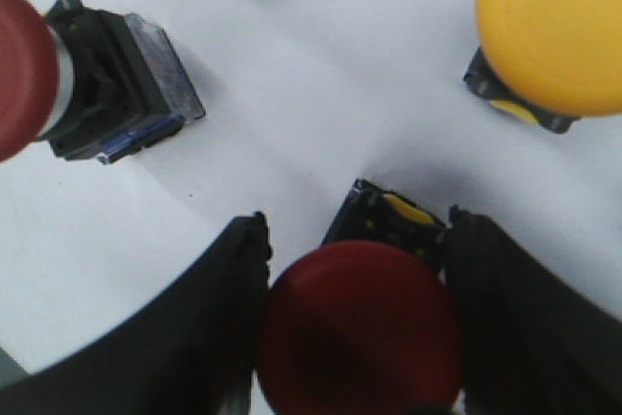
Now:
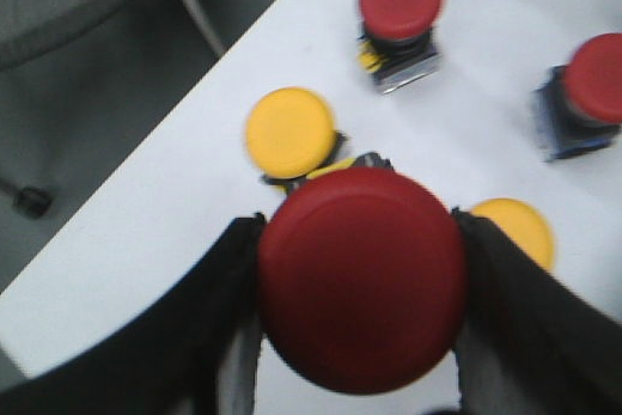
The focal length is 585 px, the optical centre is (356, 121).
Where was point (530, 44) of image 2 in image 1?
out of view
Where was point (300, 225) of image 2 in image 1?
moved
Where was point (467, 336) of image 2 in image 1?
on the gripper
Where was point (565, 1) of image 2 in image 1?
out of view
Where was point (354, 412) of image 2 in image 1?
hidden
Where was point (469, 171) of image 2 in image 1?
out of view
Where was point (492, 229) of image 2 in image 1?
on the gripper
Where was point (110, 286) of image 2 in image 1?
out of view
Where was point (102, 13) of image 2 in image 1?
out of view
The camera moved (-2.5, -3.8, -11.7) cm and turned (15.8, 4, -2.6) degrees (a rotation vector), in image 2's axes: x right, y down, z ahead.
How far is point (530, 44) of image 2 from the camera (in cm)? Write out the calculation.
Match in image 1: out of view, so can't triangulate
Depth by eye ≈ 32.0 cm
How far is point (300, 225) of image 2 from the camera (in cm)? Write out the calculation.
Match in image 1: it moved, so can't triangulate
Depth by eye ≈ 10.8 cm
